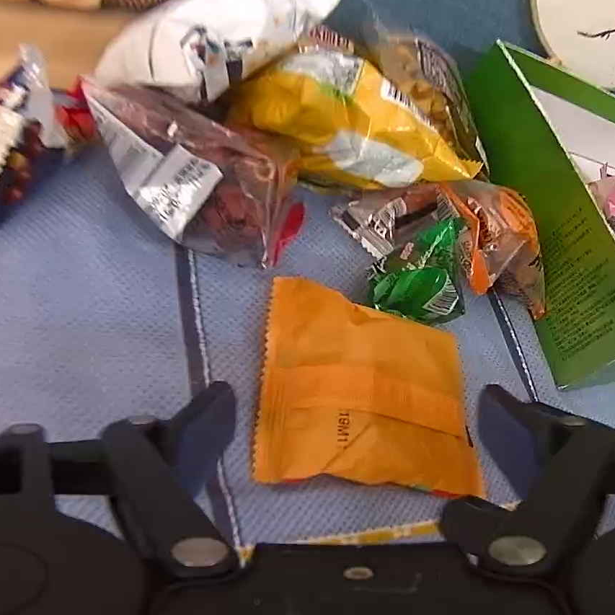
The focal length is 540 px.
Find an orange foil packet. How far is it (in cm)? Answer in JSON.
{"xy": [361, 396], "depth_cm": 16.6}
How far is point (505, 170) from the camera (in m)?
0.303
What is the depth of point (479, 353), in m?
0.242
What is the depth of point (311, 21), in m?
0.196
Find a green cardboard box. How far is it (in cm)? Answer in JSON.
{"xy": [549, 129], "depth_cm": 27.2}
